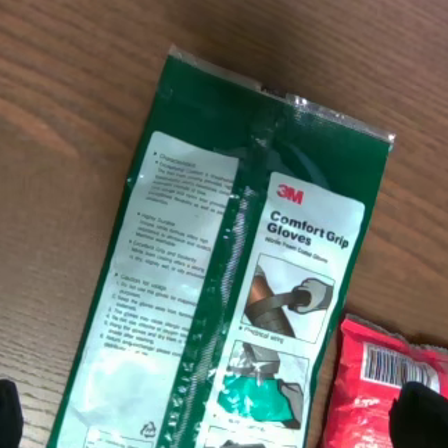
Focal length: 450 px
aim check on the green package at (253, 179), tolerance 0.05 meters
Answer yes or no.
yes
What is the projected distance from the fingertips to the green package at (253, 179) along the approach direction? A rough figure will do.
Looking down the gripper's axis, the fingertips are behind the green package at (253, 179) by 0.17 meters.
